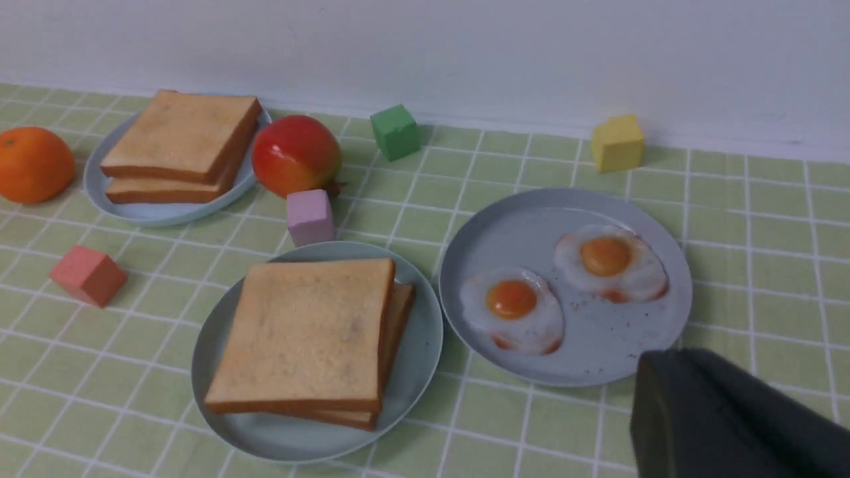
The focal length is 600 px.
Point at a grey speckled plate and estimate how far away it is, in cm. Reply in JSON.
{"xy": [509, 236], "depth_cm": 51.0}
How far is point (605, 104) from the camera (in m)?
0.561
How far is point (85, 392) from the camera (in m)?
0.465
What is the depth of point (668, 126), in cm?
56.0
